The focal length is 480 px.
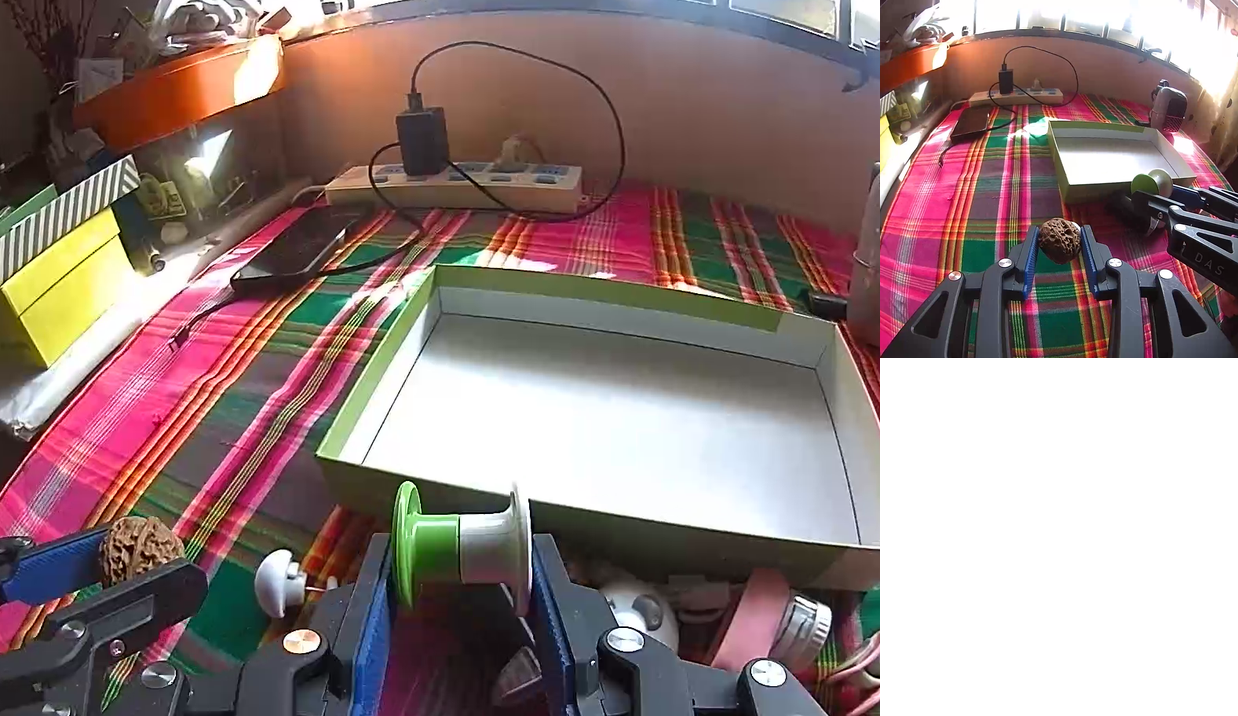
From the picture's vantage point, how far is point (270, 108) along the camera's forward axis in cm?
53.7

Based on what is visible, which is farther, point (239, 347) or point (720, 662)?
point (239, 347)

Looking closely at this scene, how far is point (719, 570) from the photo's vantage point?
14.1 centimetres

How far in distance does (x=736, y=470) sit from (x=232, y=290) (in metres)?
0.374

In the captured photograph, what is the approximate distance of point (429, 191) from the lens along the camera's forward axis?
0.444 meters

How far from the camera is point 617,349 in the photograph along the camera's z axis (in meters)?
0.253

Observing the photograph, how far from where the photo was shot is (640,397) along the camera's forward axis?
22.5cm

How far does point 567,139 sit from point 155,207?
49.4cm

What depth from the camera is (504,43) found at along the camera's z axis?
1.450 ft

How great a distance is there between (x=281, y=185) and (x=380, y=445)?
1.658 feet

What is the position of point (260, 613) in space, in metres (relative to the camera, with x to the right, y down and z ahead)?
(-0.073, 0.098, 0.162)

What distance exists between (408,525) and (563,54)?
50.4 centimetres

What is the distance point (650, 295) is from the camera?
0.243 meters

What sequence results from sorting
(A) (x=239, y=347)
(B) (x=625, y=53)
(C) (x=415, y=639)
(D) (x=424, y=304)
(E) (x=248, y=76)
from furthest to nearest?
(E) (x=248, y=76), (B) (x=625, y=53), (A) (x=239, y=347), (D) (x=424, y=304), (C) (x=415, y=639)

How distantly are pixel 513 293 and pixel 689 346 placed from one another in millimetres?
106

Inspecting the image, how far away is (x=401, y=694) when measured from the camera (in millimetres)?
134

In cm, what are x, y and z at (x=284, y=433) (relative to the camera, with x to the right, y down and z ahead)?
(-8.0, 3.7, 23.7)

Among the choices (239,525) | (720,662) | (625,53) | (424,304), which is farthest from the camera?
(625,53)

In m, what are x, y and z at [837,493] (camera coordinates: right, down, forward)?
(0.186, 0.056, 0.163)

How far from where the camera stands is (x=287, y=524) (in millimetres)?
194

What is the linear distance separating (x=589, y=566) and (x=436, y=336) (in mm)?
163

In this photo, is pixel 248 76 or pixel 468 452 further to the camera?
pixel 248 76
